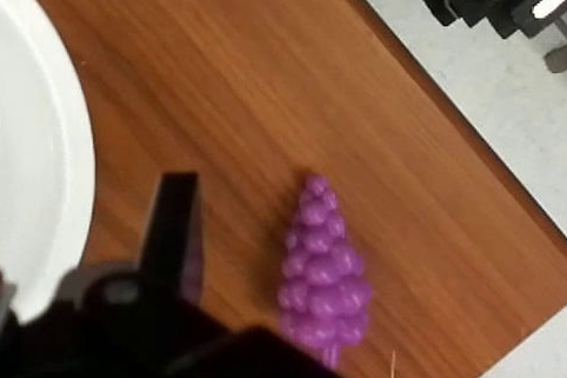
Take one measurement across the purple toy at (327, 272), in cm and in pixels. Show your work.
Actual span ≈ 3.6 cm
Edge pixels: (282, 266), (364, 277)
Span in pixels = sqrt((364 - 282)^2 + (277 - 266)^2) = 83 px
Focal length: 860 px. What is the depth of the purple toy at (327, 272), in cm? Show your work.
Depth = focal length * actual span / span in pixels = 860 * 3.6 / 83 = 37.3 cm
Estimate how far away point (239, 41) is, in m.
0.375
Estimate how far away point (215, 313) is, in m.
0.401
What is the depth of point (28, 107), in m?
0.330
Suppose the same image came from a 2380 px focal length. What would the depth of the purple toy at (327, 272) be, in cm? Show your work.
Depth = focal length * actual span / span in pixels = 2380 * 3.6 / 83 = 103.2 cm
